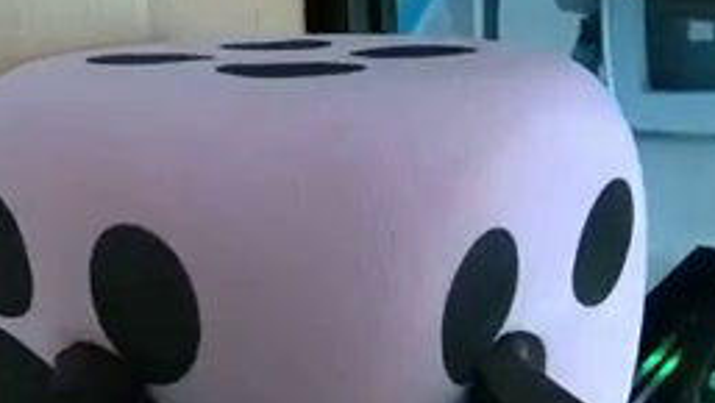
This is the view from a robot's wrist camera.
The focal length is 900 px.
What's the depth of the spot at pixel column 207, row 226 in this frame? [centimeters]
Somewhere near 9 centimeters.
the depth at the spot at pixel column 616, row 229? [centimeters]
The depth is 12 centimeters.
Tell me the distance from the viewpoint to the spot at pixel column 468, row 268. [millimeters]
Around 94 millimeters.
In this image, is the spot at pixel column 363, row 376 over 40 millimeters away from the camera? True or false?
True.
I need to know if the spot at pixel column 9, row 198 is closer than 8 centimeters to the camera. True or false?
False.
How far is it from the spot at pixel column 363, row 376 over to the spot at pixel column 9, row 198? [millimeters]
It's about 47 millimeters.
